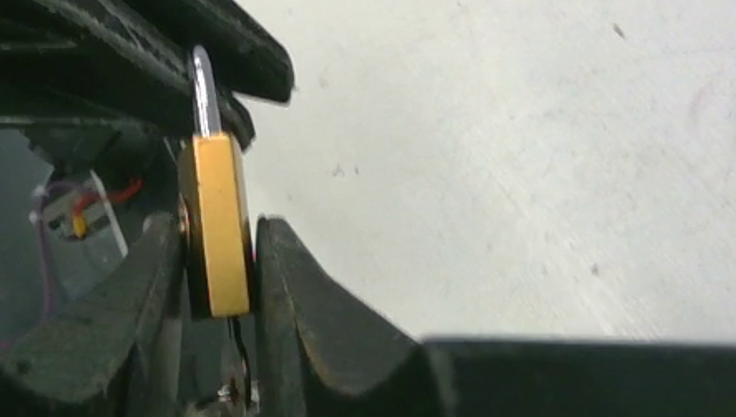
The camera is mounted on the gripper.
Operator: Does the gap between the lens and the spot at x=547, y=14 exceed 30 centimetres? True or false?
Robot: true
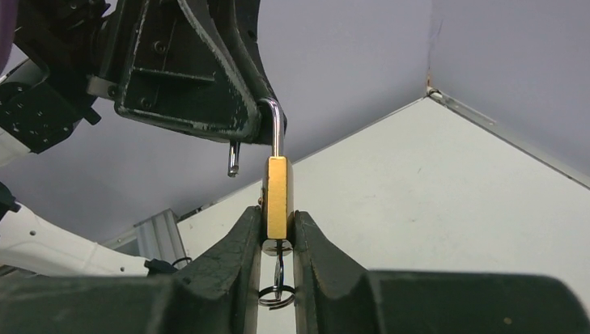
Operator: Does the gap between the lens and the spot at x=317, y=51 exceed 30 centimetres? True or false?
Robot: true
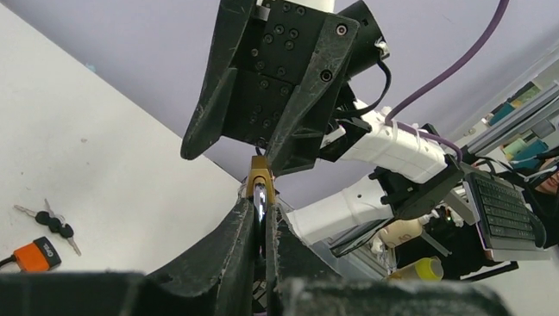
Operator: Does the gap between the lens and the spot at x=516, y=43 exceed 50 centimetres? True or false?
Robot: true
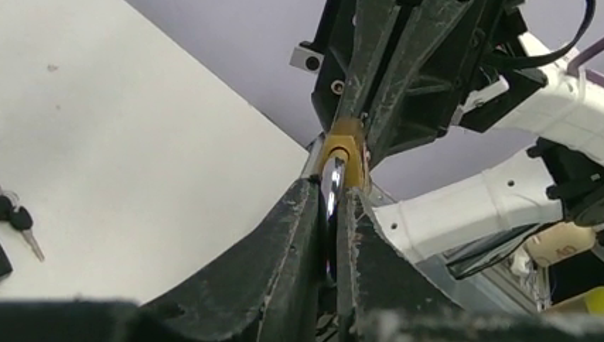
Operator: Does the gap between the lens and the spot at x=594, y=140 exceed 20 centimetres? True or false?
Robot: true
